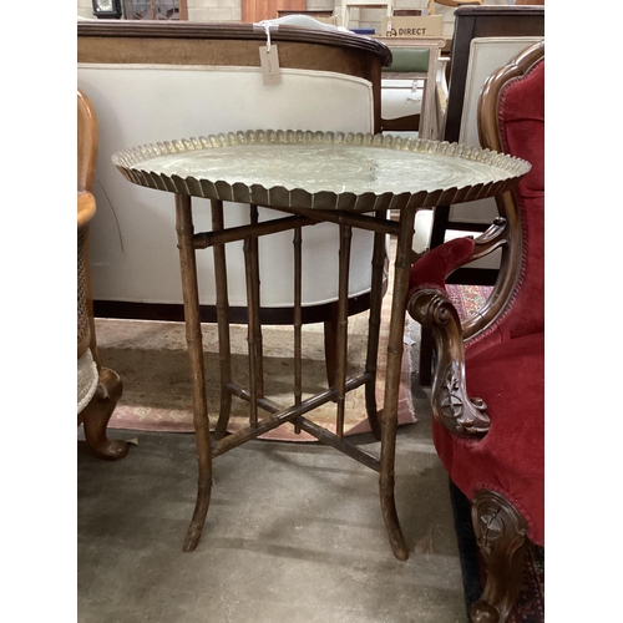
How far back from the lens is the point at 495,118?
roughly 5.3 ft

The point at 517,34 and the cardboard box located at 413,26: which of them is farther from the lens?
the cardboard box located at 413,26

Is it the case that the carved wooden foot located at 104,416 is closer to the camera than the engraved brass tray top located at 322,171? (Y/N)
N

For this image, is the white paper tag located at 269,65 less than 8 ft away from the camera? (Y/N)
Y

